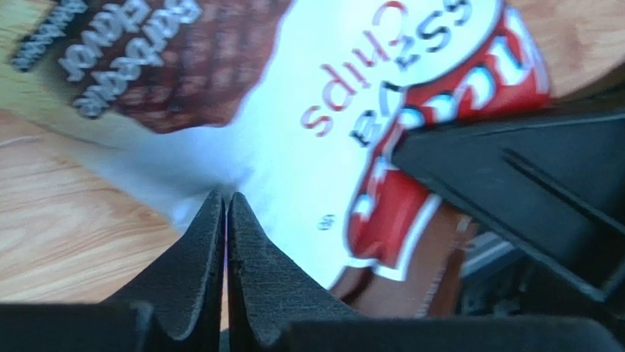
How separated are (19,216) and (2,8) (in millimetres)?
121

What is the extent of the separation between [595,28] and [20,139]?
49.7 cm

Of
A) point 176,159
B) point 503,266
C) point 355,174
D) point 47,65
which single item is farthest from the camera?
point 503,266

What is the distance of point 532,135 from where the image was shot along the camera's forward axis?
7.41 inches

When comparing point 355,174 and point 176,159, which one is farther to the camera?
point 355,174

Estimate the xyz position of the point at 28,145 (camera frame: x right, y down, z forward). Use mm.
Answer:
(-108, -11, 199)

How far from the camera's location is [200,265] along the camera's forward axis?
0.10 meters

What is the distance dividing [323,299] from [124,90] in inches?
2.73

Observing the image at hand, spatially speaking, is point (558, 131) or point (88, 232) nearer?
point (558, 131)

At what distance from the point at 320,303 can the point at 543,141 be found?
0.13 m

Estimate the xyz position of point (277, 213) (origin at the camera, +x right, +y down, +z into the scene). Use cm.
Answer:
(-1.0, 1.0, 15.4)

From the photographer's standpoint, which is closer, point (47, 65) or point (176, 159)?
point (47, 65)

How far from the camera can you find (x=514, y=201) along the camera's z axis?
19.0 centimetres

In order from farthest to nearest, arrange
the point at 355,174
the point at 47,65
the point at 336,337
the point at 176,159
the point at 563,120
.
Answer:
the point at 563,120 → the point at 355,174 → the point at 176,159 → the point at 47,65 → the point at 336,337

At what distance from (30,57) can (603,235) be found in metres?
0.18

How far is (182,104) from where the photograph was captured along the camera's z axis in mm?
130

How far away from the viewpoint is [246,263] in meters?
0.10

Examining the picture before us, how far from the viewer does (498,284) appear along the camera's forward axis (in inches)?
18.55

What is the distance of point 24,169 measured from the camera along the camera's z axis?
201mm

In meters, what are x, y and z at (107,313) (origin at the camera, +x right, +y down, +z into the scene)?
(-0.013, 0.008, 0.033)

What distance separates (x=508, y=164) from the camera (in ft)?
0.62

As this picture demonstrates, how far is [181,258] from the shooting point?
0.324 feet
